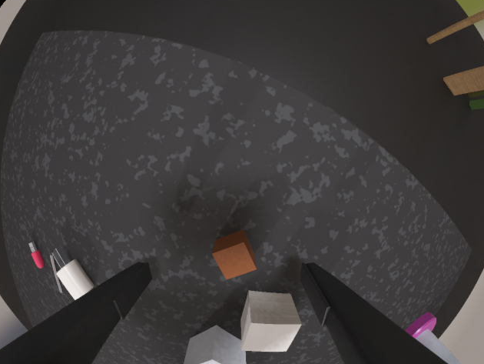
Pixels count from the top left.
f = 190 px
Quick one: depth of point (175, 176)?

The depth is 12 cm.

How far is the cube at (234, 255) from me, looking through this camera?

It's about 10 cm away.

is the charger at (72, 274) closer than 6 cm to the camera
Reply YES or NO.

NO

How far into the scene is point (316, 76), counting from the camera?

77 cm or so.

